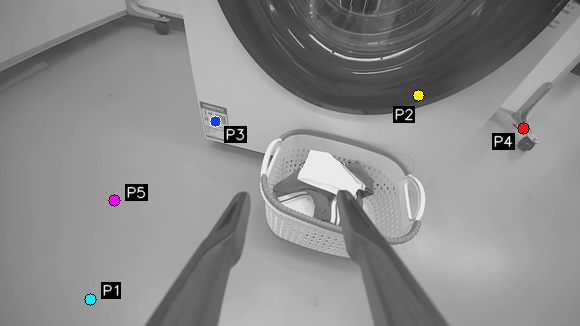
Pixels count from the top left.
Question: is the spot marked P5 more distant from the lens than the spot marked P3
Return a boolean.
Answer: false

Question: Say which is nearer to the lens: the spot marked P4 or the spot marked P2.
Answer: spot marked P2

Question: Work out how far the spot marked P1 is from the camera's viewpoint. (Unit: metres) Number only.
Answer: 0.304

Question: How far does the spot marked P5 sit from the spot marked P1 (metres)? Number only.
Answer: 0.165

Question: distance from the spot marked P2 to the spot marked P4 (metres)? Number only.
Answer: 0.935

